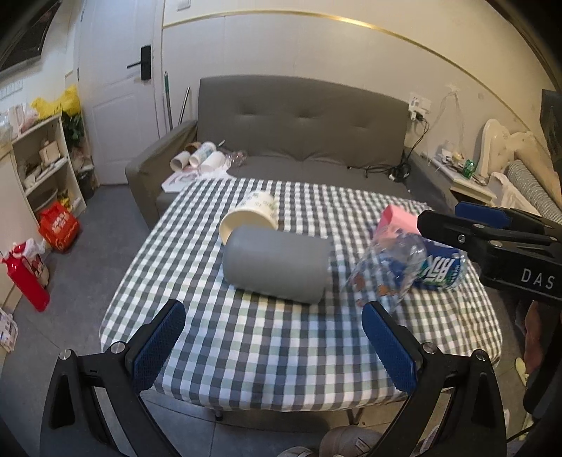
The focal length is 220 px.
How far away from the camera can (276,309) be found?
226 millimetres

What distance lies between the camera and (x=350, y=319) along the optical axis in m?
0.219

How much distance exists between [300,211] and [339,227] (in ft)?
0.241

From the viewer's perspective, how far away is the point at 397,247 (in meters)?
0.169

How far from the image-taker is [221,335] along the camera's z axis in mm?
198

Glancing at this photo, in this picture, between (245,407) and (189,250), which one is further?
(189,250)

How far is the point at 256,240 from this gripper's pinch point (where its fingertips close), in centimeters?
8.6

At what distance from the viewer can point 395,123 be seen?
2.988 ft

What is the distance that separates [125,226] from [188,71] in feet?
3.287

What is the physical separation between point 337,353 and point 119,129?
70.21 inches

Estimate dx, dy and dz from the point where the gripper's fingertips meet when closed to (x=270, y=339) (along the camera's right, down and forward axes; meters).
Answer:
(-0.001, 0.064, 0.069)

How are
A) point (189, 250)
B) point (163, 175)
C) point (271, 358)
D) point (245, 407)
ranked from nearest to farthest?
1. point (245, 407)
2. point (271, 358)
3. point (189, 250)
4. point (163, 175)

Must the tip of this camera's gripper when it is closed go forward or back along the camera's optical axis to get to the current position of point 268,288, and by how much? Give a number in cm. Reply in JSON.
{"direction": "forward", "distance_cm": 7.7}

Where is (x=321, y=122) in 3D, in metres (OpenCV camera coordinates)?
(0.250, -0.603, 0.973)

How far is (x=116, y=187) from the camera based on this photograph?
1.442m

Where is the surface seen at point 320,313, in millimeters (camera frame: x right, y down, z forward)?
(53, 80, 225)

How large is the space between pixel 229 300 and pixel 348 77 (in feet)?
4.031

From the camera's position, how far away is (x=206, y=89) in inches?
36.30

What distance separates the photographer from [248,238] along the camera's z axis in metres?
0.208

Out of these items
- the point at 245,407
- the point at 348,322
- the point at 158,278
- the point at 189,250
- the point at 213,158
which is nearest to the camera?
the point at 245,407

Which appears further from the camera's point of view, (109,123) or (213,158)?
(109,123)

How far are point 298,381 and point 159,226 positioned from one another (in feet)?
0.968

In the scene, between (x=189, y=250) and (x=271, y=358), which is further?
(x=189, y=250)

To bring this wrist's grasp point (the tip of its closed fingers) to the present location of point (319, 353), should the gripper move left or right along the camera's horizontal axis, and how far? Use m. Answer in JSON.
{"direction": "right", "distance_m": 0.046}

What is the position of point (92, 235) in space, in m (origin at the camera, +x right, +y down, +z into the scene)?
(-1.136, -0.031, 1.015)

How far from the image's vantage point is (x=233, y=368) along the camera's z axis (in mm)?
174

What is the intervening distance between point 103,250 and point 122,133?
883 millimetres
